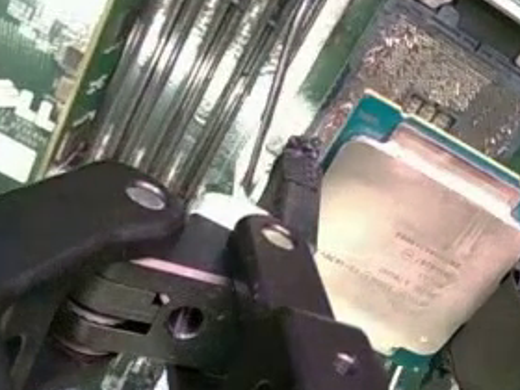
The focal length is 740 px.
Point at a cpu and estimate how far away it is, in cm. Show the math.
Position in the image: (426, 233)
Edge pixels: (321, 182), (492, 289)
Size in pixels = √((492 − 321)² + (289 − 182)²) = 202 px
Actual size ≈ 4.2 cm
Distance from the camera = focal length × actual size / size in pixels = 740 × 4.2 / 202 = 15.4 cm
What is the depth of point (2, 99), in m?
0.20
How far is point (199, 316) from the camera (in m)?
0.11
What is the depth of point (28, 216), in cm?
8.8
